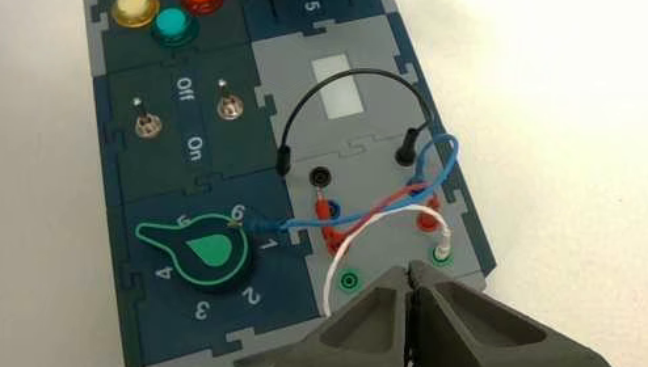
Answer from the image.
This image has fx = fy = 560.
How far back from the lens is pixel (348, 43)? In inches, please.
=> 15.5 inches
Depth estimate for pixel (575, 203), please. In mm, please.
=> 426 millimeters
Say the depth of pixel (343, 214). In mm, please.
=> 342 millimeters
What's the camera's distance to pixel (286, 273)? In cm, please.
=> 33.1 centimeters
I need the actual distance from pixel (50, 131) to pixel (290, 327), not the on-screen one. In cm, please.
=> 27.4 centimeters
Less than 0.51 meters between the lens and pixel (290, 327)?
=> yes
